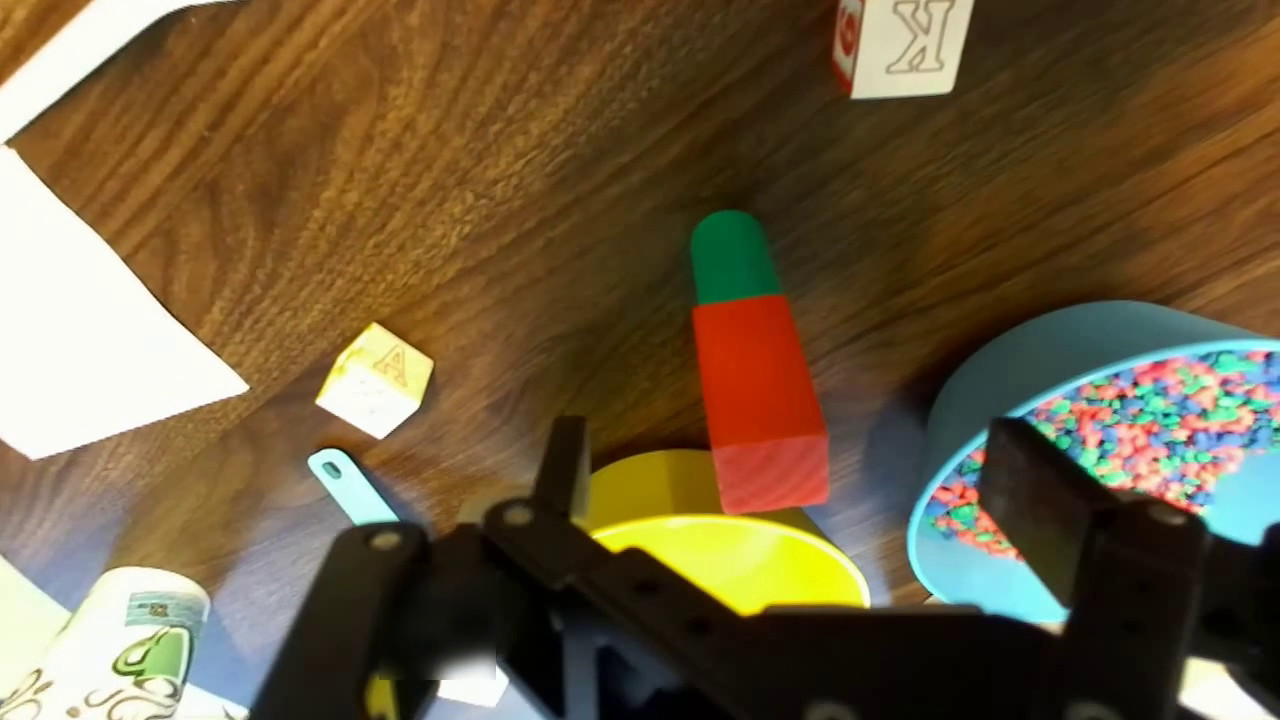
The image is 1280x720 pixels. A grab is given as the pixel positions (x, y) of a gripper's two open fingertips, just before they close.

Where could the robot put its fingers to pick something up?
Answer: [[316, 485], [380, 454]]

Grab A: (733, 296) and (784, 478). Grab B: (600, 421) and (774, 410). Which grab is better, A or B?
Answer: A

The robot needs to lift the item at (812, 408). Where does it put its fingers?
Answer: [[668, 409], [845, 384]]

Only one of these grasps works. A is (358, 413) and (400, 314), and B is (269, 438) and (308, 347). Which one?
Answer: A

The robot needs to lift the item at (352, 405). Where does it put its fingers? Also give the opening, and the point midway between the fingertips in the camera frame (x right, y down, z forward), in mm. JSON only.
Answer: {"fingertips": [[366, 298], [400, 428]], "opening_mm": 73, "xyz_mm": [-110, 2, 311]}

